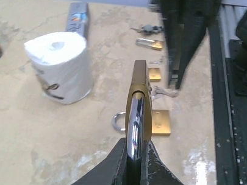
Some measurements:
Query: Is the padlock at (140, 95) in front of the spot at (130, 151), as seen from the camera? Answer yes or no.
Result: No.
Query: Tell me the distance from the viewpoint to the paper roll at (61, 64).
Result: 17.4 inches.
Query: How far are the spot at (208, 68) and the padlock at (140, 95) from each other?
Result: 19.0 inches.
Query: the spot at (144, 45) or the spot at (124, 93) nearer to camera
Result: The spot at (124, 93).
Query: From where this photo was taken, how far away is the spot at (241, 64)?
Result: 21.2 inches.
Query: Does the spot at (40, 17) or the spot at (208, 68) sit farther from the camera?
Result: The spot at (40, 17).
